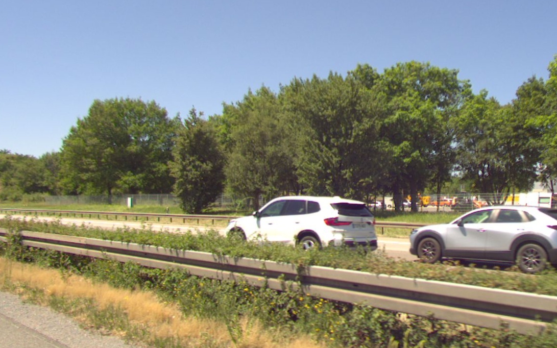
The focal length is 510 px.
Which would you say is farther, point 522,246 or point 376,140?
point 376,140

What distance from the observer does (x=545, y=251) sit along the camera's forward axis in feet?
33.9

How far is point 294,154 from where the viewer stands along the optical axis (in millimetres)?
38142

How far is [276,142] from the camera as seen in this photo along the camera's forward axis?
4095 cm

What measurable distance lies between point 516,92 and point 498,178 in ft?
35.8

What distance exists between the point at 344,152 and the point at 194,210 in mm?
17908

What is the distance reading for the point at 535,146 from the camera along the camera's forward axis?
40.7 meters

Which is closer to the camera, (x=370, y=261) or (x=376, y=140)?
(x=370, y=261)

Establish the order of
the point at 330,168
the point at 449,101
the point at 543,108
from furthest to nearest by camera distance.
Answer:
the point at 449,101 → the point at 543,108 → the point at 330,168

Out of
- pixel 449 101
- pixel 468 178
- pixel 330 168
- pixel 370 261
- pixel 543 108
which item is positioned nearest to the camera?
pixel 370 261

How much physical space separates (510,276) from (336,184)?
2457 centimetres

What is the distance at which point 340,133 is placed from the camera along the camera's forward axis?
33.8 metres

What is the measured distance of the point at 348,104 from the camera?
33.3m

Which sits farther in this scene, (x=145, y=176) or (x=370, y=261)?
(x=145, y=176)

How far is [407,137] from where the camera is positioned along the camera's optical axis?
133ft

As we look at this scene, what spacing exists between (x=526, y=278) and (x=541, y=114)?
37009 millimetres

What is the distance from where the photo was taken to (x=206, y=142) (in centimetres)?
4647

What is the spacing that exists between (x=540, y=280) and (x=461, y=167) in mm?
46178

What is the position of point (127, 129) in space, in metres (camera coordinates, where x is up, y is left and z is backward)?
(6.58, 23.12, -83.37)

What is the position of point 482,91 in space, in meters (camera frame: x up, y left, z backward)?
(6.95, -17.57, -42.20)

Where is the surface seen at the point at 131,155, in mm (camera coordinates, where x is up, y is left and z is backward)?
(2755, 22369, -82777)

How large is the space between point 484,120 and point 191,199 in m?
27.2

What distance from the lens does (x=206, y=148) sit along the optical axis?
46269 mm
